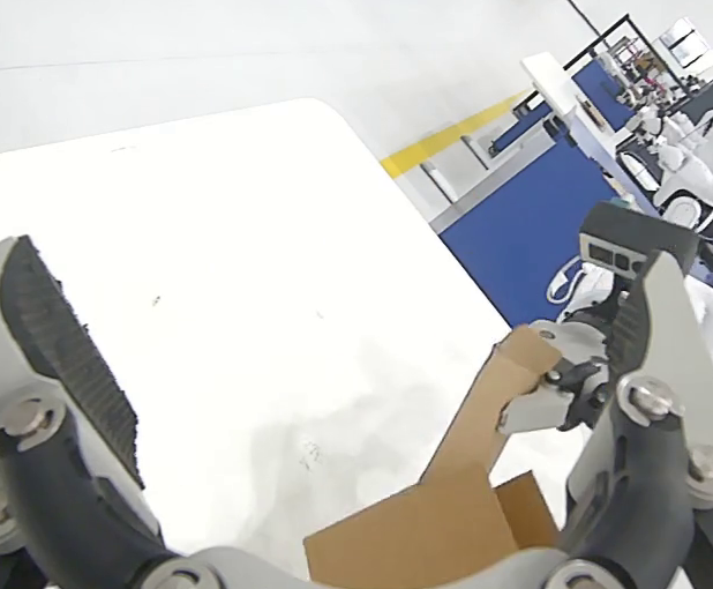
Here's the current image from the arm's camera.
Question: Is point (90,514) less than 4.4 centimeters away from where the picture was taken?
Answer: no

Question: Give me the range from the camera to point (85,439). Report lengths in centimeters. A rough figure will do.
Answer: I'd estimate 8 centimeters.

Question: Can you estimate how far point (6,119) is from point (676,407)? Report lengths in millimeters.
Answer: It comes to 1456 millimeters.

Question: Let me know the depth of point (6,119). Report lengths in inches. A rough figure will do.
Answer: Estimated at 48 inches.

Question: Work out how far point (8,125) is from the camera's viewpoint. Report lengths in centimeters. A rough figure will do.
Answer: Its depth is about 121 centimeters.

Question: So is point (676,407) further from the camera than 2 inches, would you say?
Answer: yes

